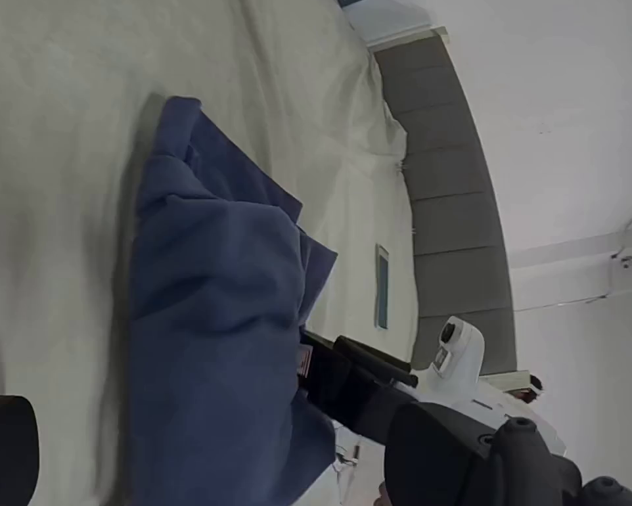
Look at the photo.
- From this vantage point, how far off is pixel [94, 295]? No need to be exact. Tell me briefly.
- I'd estimate 0.13 metres.
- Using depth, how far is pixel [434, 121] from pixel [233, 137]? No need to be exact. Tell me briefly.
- Straight line: 1.00 metres.
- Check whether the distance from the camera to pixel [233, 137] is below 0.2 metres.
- no
